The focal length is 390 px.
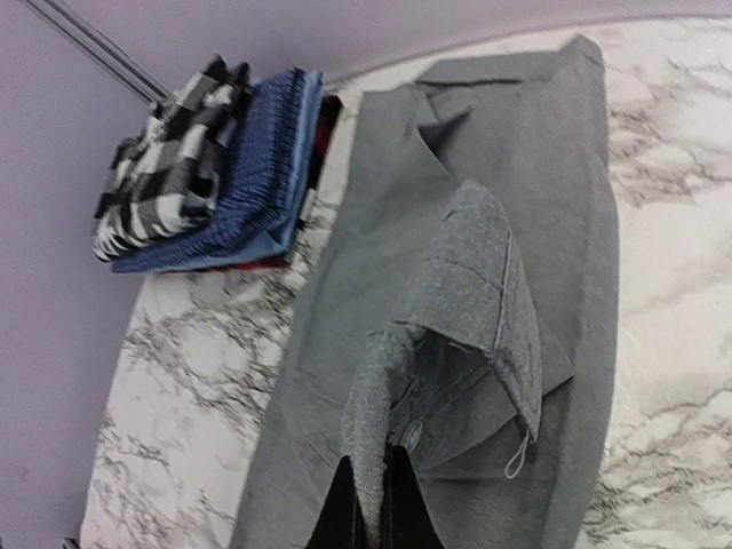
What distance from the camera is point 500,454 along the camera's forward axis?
19.0cm

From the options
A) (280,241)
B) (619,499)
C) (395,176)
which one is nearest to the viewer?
(619,499)

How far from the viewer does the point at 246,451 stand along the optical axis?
29.5 centimetres

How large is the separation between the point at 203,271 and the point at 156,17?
1.223 feet

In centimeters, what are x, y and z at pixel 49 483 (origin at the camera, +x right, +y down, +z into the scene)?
(-43.6, 30.1, 38.4)

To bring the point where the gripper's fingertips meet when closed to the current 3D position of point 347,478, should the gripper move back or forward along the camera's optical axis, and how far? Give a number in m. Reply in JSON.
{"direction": "back", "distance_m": 0.017}

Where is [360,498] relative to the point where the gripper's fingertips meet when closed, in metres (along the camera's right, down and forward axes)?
(0.000, -0.007, -0.024)

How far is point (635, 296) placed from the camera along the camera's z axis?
0.638 feet

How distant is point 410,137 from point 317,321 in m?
0.15

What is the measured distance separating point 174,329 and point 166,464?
154 mm

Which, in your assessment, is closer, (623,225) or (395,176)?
(623,225)

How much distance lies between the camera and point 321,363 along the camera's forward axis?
27.6cm

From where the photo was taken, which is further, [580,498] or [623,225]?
[623,225]

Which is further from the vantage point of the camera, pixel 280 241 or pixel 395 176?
pixel 280 241

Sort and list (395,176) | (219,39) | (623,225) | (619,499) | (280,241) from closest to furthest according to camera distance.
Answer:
(619,499) → (623,225) → (395,176) → (280,241) → (219,39)

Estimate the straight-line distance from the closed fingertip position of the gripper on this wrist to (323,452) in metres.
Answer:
0.18

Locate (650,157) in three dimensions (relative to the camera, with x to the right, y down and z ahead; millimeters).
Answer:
(210, -82, 219)

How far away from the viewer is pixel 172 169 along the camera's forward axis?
316 mm

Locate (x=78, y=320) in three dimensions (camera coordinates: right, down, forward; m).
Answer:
(-0.402, 0.071, 0.470)

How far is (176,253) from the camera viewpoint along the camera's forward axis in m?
0.35

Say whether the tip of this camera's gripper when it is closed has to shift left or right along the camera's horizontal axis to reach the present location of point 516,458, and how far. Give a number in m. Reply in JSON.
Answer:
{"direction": "right", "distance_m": 0.086}

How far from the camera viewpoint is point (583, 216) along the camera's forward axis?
20.4 centimetres

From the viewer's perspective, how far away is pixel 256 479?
27.5cm

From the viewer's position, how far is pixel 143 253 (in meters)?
0.38

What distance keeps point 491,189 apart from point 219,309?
285 millimetres

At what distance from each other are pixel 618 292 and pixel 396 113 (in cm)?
22.7

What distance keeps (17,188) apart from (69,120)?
0.443 ft
